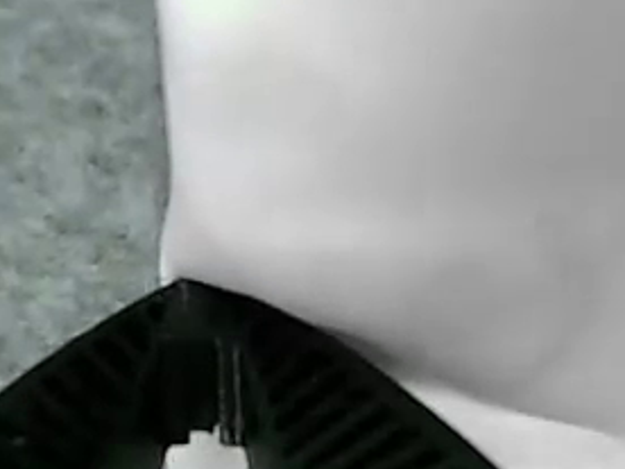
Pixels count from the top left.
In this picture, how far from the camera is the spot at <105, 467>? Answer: The depth is 0.097 meters.
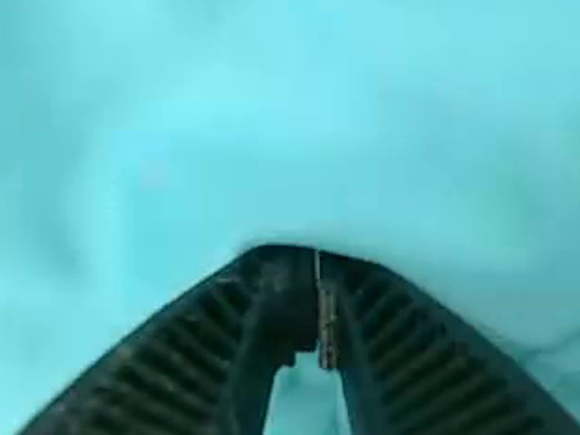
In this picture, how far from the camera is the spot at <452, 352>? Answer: The depth is 0.107 meters.
